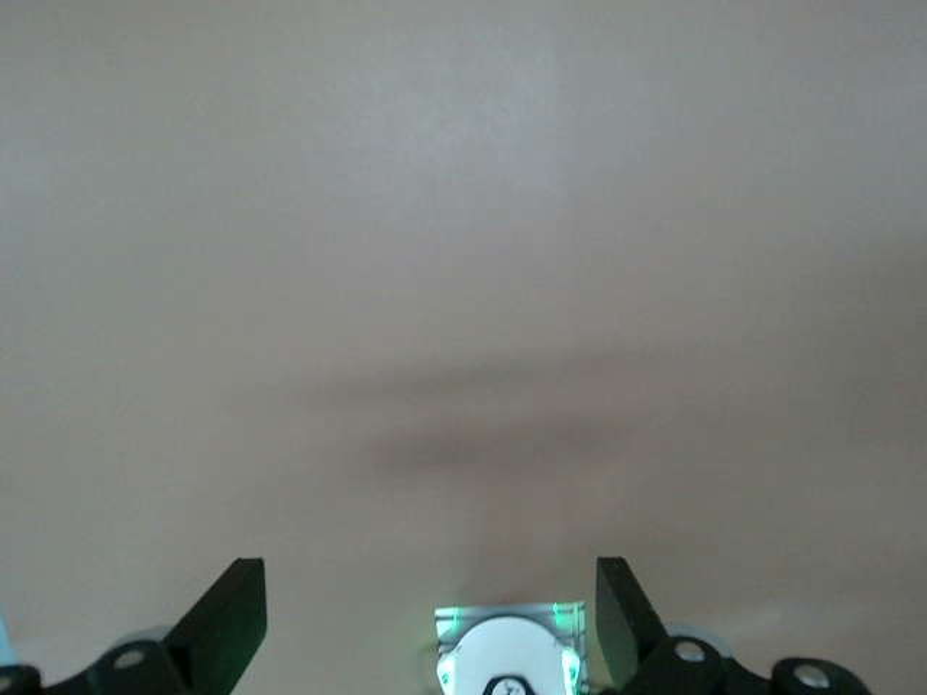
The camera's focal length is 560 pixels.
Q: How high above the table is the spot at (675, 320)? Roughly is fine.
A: 0 millimetres
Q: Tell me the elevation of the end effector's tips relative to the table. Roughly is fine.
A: 485 millimetres
